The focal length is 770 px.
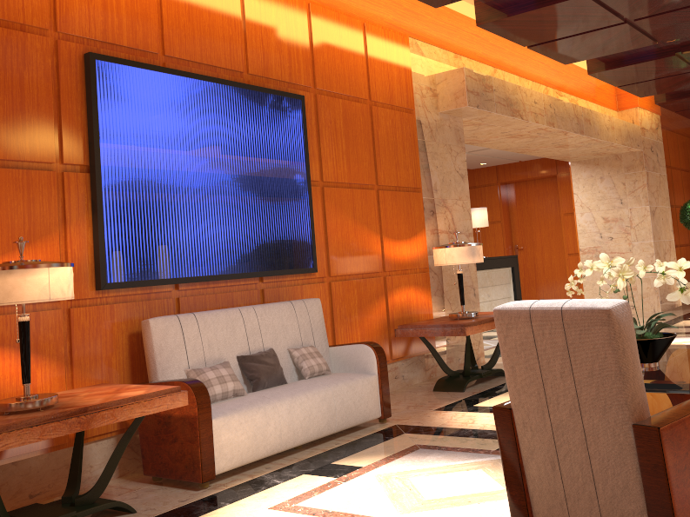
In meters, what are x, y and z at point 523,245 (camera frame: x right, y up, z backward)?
(3.74, 0.27, -16.04)

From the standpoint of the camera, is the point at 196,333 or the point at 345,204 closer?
the point at 196,333

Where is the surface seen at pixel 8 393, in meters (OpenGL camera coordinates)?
(-1.79, -0.71, -4.26)

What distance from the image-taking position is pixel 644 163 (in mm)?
12796

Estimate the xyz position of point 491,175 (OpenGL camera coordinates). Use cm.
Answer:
(307, 175, -1602)

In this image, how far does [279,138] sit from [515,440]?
3677 millimetres

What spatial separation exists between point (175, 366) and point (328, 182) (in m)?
2.38

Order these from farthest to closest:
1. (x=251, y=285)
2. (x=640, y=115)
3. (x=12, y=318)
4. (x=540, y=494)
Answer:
(x=640, y=115)
(x=251, y=285)
(x=12, y=318)
(x=540, y=494)

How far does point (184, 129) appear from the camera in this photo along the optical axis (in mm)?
5254

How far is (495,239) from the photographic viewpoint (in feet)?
52.6

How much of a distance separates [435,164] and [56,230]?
14.6 ft

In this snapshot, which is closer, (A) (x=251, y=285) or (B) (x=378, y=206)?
(A) (x=251, y=285)

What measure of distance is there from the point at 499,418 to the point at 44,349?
8.86 ft

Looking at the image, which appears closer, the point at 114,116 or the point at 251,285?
the point at 114,116

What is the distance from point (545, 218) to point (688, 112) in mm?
3918

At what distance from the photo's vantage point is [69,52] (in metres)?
4.65

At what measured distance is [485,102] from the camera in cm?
829

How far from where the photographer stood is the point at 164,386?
4.13 meters

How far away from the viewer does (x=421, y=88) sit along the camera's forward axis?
7927 mm

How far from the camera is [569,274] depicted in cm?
1510

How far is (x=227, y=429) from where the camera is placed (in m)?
4.48

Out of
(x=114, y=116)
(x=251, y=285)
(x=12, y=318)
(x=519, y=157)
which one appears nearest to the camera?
(x=12, y=318)

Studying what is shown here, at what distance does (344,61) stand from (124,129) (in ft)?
8.44
